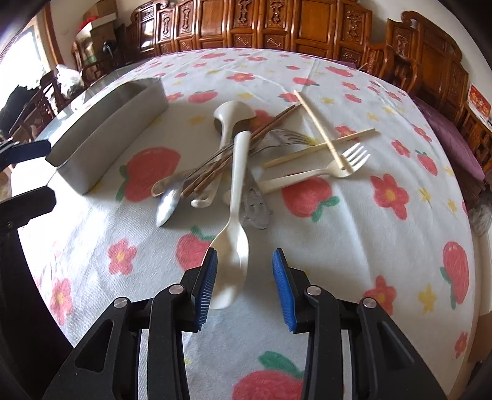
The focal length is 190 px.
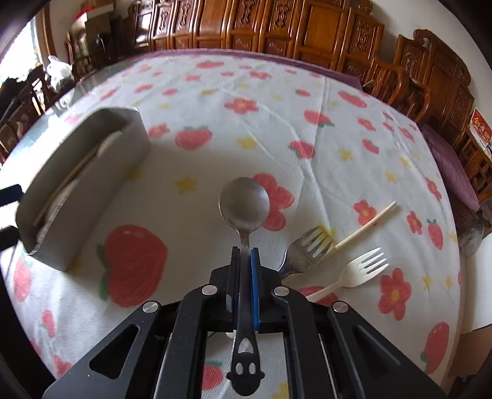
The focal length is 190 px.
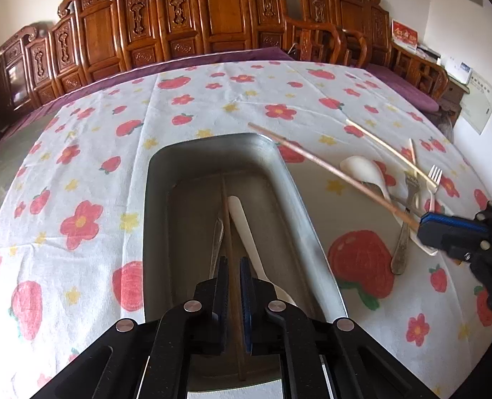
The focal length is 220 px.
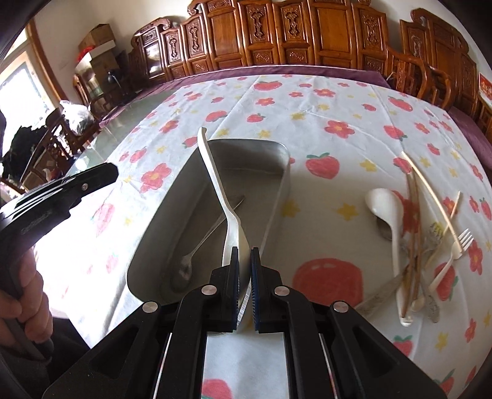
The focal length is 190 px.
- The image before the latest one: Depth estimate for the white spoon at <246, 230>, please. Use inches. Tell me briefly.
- It's roughly 8 inches from the lens.
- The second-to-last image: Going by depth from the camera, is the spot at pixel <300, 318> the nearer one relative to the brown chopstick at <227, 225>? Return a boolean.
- true
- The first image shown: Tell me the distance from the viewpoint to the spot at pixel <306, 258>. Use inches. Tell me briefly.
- Depth: 5 inches.
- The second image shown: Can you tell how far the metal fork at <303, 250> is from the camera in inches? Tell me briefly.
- 6 inches.
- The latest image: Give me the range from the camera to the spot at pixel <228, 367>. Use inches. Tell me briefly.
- 5 inches from the camera.
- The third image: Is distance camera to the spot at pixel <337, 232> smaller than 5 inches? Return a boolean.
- false
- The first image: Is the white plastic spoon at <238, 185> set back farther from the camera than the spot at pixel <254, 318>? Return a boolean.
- true
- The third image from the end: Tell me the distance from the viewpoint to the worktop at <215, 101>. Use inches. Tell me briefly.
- 11 inches or so.
